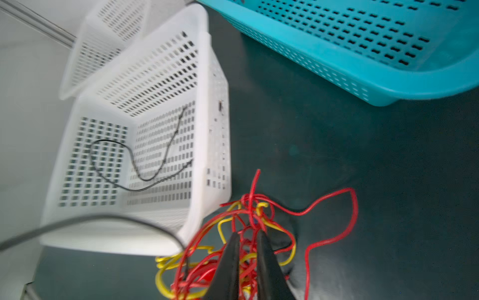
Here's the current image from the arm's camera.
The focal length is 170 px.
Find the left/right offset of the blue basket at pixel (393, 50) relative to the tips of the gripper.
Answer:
16.6 cm to the right, approximately.
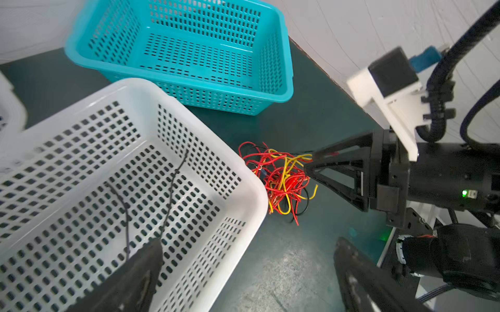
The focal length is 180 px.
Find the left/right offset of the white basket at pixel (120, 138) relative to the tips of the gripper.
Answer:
20.3 cm to the left, approximately.
